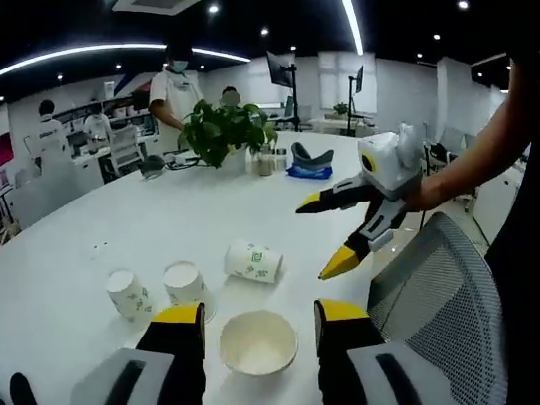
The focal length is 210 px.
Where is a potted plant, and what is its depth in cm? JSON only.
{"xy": [219, 134], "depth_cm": 71.3}
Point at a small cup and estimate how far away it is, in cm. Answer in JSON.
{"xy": [131, 301], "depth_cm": 23.8}
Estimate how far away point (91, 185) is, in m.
2.104
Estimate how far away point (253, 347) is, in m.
0.166
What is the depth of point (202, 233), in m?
0.500
